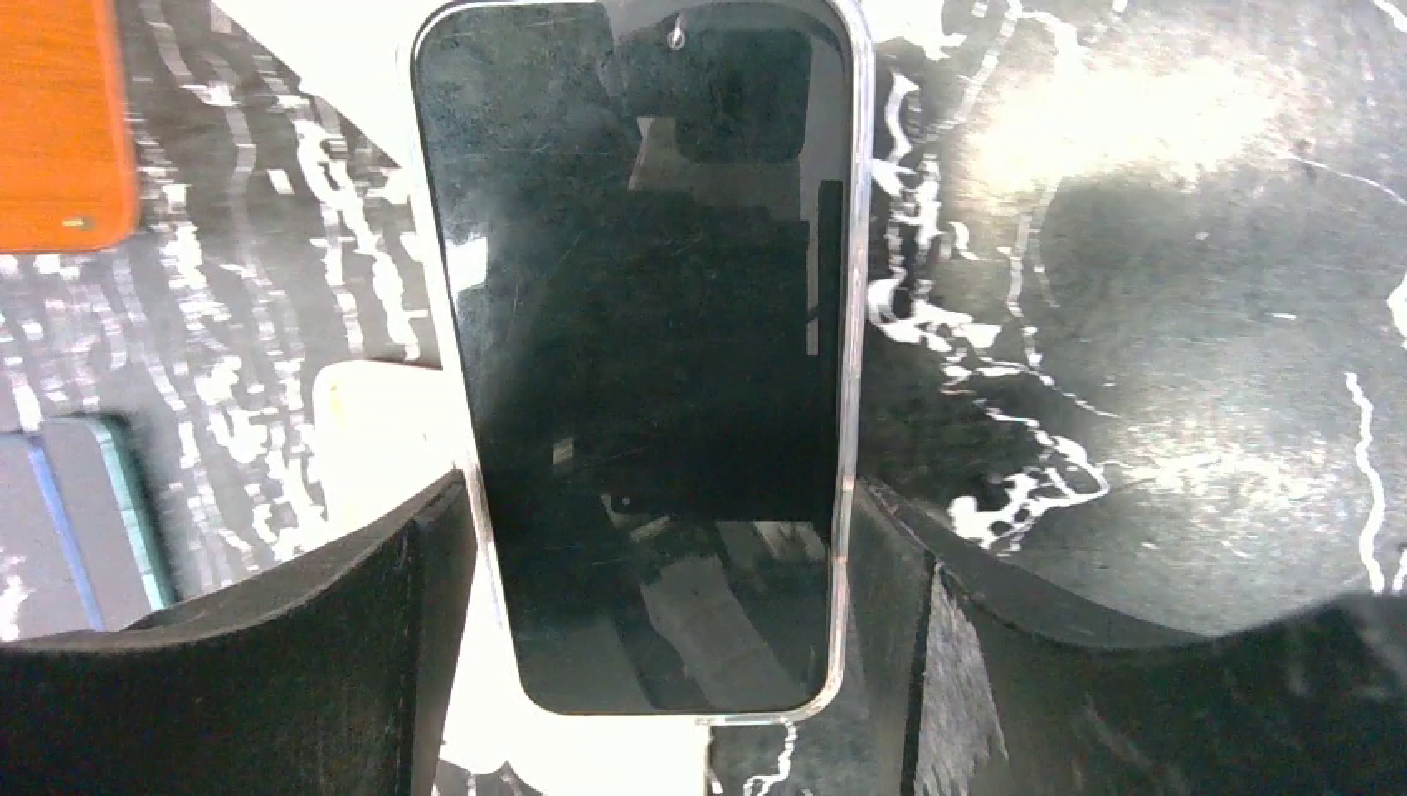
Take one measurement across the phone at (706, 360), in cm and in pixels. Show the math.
True size ≈ 7.5 cm
Edge pixels: (445, 360), (858, 360)
Size in the image = 858 - 445 = 413 px
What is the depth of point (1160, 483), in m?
0.16
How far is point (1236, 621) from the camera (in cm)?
15.6
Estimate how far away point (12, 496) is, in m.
0.42
